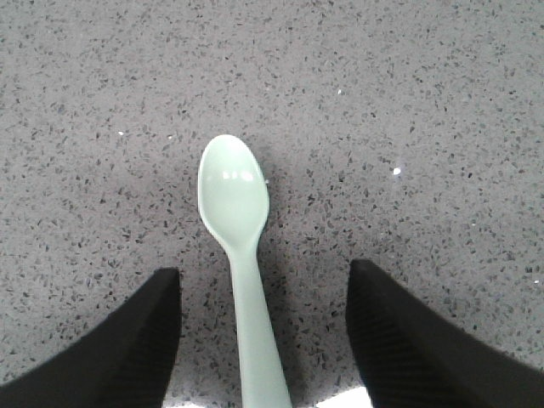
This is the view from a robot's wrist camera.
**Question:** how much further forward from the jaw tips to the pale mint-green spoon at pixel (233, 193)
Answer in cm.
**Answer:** about 7.7 centimetres

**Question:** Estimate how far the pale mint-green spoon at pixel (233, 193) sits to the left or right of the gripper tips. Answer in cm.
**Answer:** left by 1.2 centimetres

